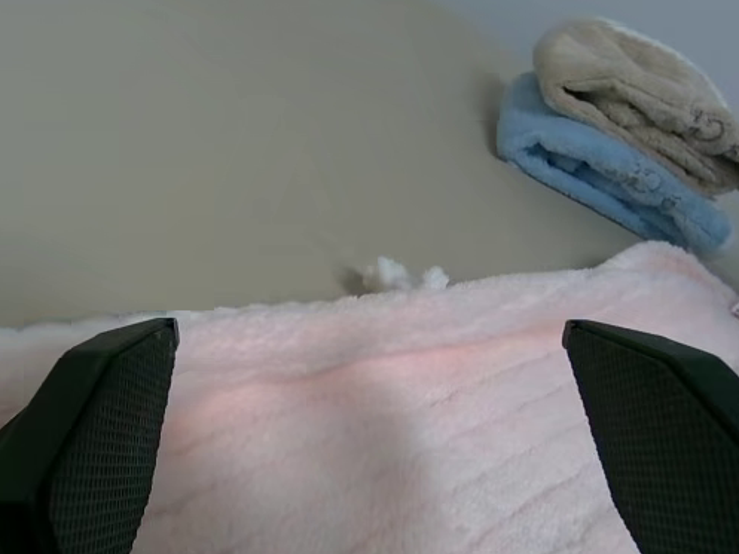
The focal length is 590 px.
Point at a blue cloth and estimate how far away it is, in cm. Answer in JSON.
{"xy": [562, 152], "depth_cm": 34.9}
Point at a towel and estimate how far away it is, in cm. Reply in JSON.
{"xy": [608, 77], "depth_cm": 33.6}
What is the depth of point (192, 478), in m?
0.130
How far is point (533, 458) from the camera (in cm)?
17.3
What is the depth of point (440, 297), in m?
0.203
